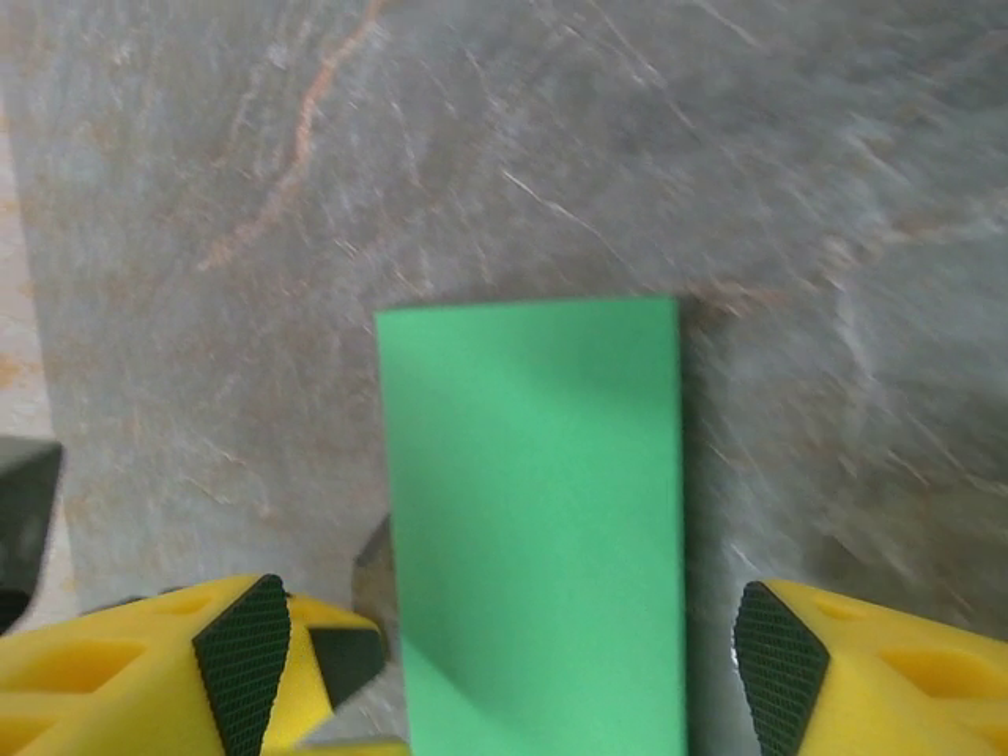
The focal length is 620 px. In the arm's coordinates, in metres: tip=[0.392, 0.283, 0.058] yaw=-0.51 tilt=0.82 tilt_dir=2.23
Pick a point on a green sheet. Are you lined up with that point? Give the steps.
Green sheet: pixel (533, 413)
Where the gripper would land if lowered vertically: (615, 548)
Gap right in the image ≈ -0.023 m
Gap up in the image ≈ 0.022 m
Image right, in the arm's axes = (cos(yaw), sin(yaw)) = (cos(-0.51), sin(-0.51)) = (0.873, -0.488)
Image up, in the arm's axes = (-sin(yaw), cos(yaw)) = (0.488, 0.873)
Move = gap right × image right + gap up × image up = -0.023 × (0.873, -0.488) + 0.022 × (0.488, 0.873) = (-0.009, 0.030) m
New position = tip + move = (0.392, 0.283) + (-0.009, 0.030) = (0.383, 0.313) m
Distance to move = √((-0.009)² + 0.030²) = 0.031 m
Lined up (within 0.02 m)? 0.031 ≥ 0.02, so no
